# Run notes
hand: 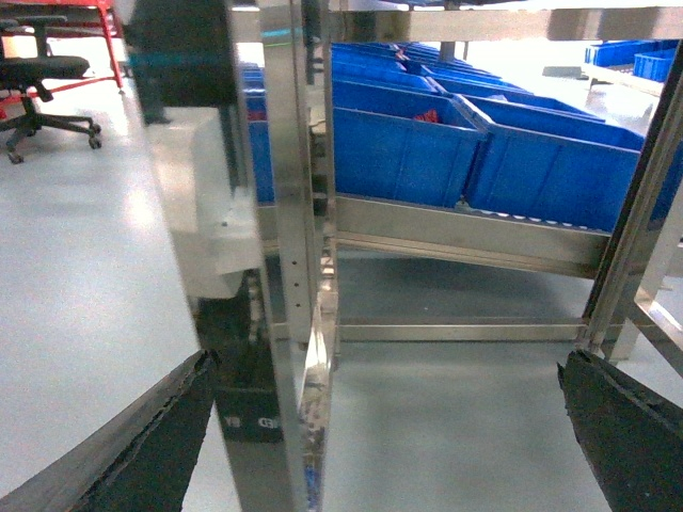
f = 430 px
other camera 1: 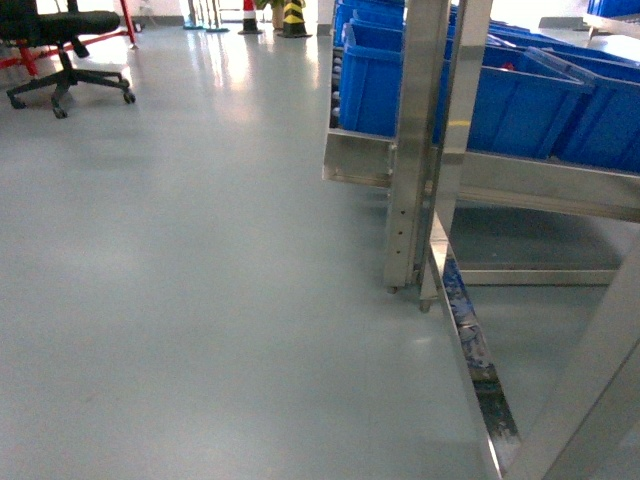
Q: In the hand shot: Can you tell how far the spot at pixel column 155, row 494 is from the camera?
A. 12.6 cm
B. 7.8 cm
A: B
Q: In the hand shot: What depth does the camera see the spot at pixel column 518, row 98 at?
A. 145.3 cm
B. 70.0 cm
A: A
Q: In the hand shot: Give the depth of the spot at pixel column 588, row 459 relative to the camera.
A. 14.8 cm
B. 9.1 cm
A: B
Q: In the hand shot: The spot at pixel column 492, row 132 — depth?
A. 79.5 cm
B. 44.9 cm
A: A
